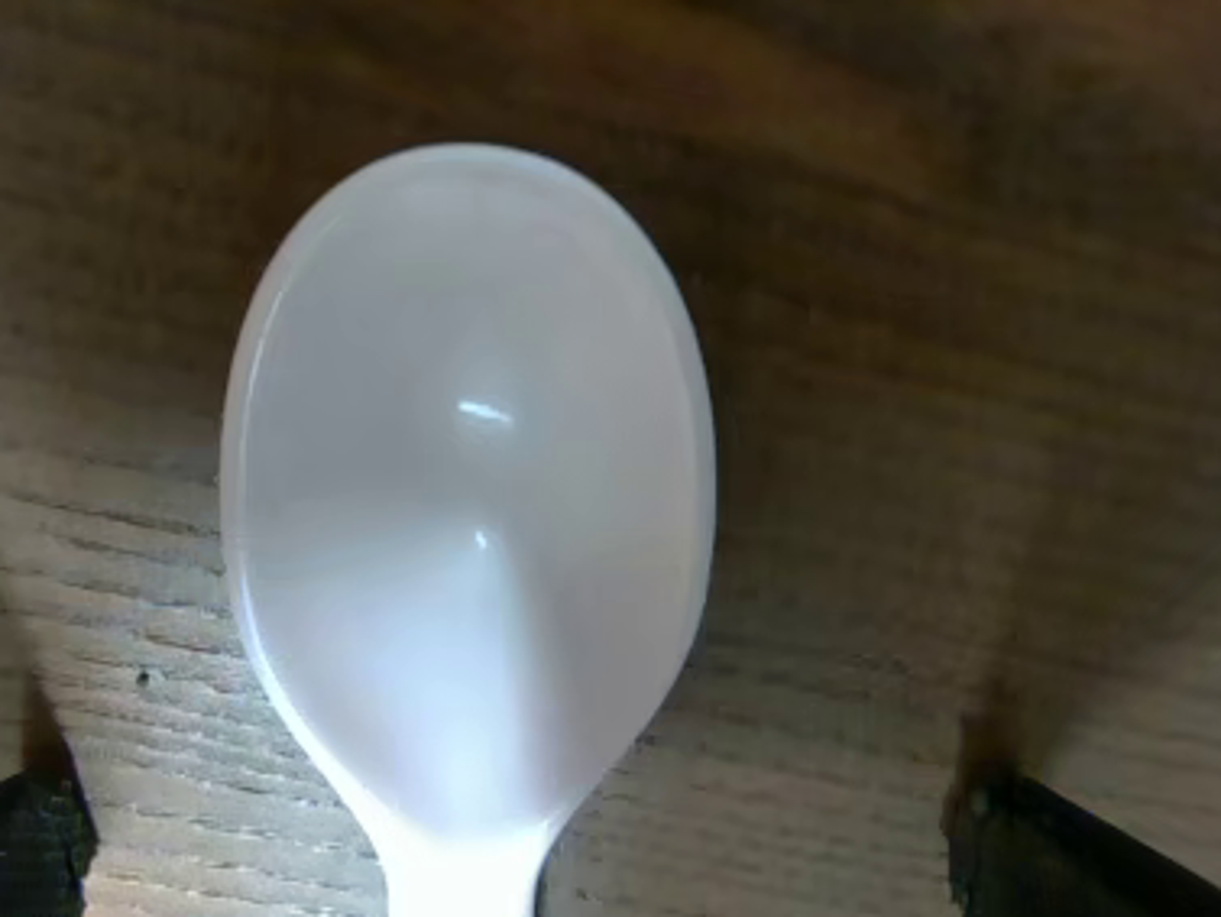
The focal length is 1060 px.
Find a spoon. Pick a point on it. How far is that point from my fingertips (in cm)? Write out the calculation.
Where the fingertips would meet: pixel (496, 833), depth ≈ 9.5 cm
Spoon: pixel (467, 464), depth ≈ 7.1 cm
Ahead = object depth - fingertip depth = 7.1 - 9.5 = -2.4 cm
Right of the fingertips ≈ -0.2 cm
Down from the fingertips ≈ -3.3 cm
Total distance = √(ahead² + right² + down²) = √((-2.4)² + (-0.2)² + (-3.3)²) = 4.1 cm
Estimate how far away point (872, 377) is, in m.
0.07
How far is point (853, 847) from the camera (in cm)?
9.8
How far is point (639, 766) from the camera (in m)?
0.09
